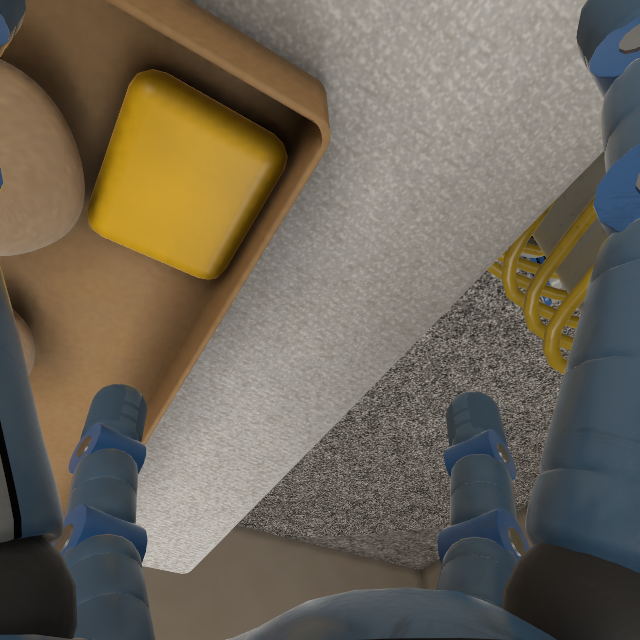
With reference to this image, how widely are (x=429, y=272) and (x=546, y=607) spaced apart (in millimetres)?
270

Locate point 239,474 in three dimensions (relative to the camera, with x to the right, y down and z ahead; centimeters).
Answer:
(-7.1, 13.6, 44.7)

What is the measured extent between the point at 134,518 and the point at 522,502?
2.122 metres

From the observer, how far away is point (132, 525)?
0.431 ft

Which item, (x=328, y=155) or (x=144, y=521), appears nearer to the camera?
(x=328, y=155)

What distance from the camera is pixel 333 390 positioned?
1.231 ft

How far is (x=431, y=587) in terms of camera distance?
7.447 ft

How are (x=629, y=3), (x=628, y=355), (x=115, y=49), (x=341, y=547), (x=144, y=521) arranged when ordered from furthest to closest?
1. (x=341, y=547)
2. (x=144, y=521)
3. (x=115, y=49)
4. (x=629, y=3)
5. (x=628, y=355)

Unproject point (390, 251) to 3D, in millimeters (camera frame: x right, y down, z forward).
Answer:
(41, -40, 294)

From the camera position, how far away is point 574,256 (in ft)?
2.035

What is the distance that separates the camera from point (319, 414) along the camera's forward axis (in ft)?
1.291

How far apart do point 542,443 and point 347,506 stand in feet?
2.477

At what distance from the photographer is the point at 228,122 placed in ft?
0.724

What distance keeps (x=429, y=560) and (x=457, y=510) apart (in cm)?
244.5

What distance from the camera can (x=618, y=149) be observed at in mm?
71

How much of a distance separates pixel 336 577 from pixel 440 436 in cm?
88.6

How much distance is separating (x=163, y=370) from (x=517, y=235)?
24.3cm

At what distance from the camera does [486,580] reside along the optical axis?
0.362 feet

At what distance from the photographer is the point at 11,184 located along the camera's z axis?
0.715ft

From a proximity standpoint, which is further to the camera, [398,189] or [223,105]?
[398,189]

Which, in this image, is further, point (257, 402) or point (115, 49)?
point (257, 402)

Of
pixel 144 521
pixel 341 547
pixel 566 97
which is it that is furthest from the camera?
pixel 341 547

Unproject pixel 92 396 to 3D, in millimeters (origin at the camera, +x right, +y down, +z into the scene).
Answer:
(-165, 55, 368)
